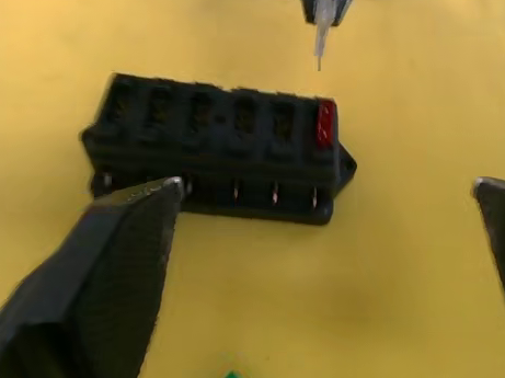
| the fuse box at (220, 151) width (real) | 5 cm |
